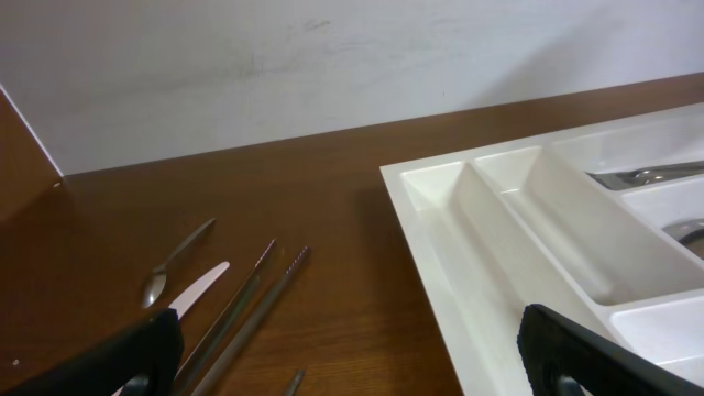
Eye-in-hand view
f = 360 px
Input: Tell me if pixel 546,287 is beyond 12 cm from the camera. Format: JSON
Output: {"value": true}
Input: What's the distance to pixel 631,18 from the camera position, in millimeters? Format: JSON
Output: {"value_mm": 538}
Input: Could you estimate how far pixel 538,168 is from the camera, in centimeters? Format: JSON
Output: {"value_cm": 38.4}
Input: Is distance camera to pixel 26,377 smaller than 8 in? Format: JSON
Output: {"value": false}
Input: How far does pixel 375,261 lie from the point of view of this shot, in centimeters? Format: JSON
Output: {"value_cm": 34.8}
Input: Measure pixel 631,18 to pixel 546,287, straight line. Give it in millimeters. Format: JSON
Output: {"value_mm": 522}
